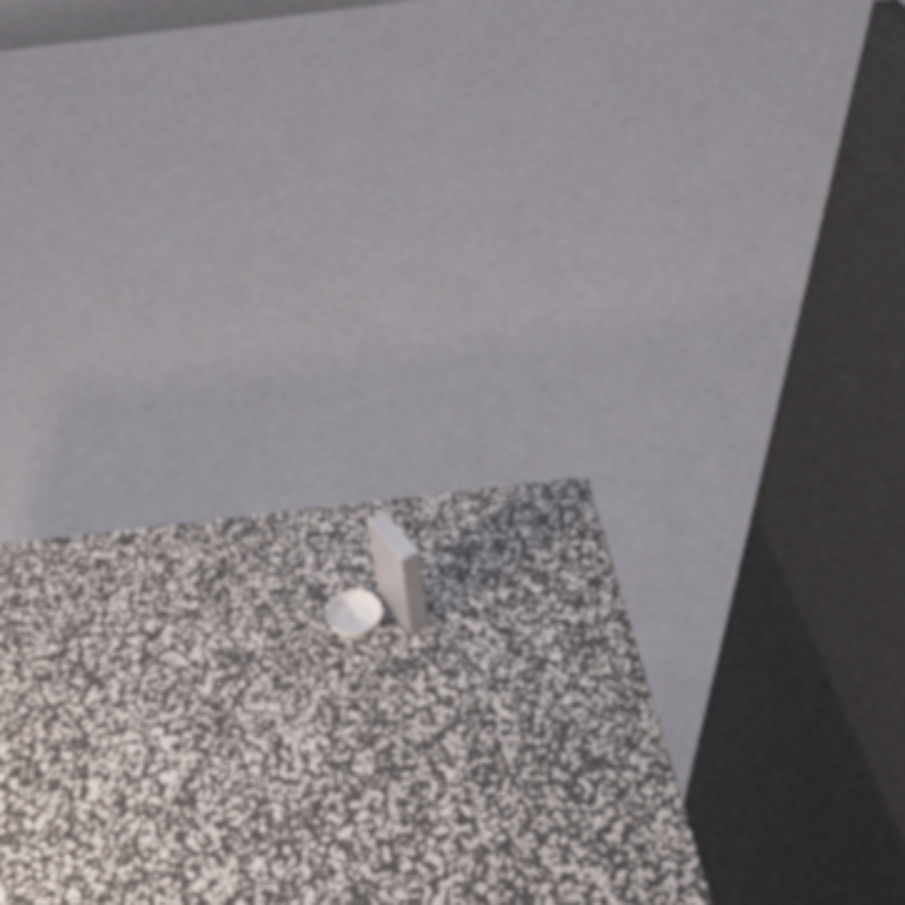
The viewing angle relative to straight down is 48 deg.
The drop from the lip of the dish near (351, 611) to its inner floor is 1.5 centimetres.
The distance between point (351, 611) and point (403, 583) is 11.2 centimetres.
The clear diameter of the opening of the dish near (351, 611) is 5.7 centimetres.
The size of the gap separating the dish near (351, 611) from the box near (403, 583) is 0.9 centimetres.
